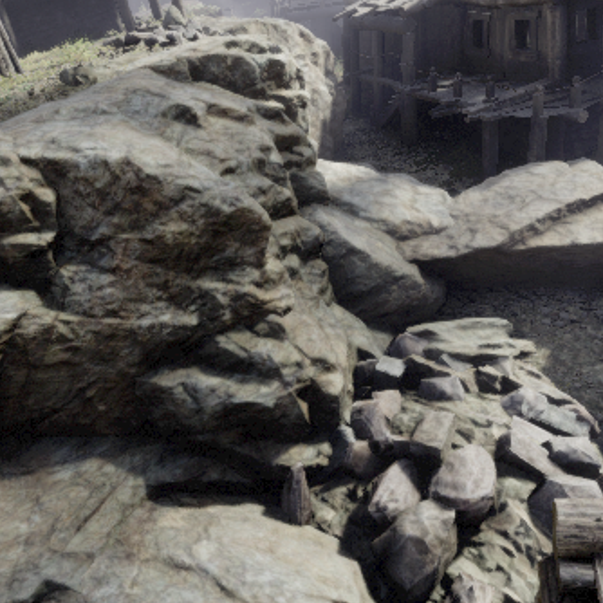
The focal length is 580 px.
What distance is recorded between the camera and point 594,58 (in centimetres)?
1879

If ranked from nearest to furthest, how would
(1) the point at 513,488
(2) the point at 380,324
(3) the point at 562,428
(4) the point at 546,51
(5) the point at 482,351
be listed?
(1) the point at 513,488
(3) the point at 562,428
(5) the point at 482,351
(2) the point at 380,324
(4) the point at 546,51

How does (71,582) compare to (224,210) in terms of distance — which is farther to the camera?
(224,210)

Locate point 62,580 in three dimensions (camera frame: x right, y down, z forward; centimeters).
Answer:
(-308, 355, 726)

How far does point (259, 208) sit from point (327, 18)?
32.2 meters

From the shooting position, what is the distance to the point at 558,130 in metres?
19.0

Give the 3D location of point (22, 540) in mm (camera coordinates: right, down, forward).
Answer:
(-3722, 3163, 7457)

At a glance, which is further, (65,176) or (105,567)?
(65,176)

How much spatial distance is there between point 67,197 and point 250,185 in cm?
360

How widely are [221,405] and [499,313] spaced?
773 centimetres

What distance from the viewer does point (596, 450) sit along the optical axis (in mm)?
10111

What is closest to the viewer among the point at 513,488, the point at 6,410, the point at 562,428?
the point at 6,410

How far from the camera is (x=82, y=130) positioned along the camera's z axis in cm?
886

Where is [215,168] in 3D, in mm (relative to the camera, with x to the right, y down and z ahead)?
(-1601, -2441, 10358)

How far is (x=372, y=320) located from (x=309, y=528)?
5.35 m

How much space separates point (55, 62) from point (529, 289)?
15.0m

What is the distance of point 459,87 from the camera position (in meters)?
19.2

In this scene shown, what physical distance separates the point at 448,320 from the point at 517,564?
6.35 metres

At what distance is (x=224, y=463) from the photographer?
9427mm

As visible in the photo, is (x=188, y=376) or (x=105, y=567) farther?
(x=188, y=376)

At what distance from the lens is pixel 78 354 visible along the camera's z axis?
8.14 metres

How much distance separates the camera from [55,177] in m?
8.16

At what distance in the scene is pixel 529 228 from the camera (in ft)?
43.9
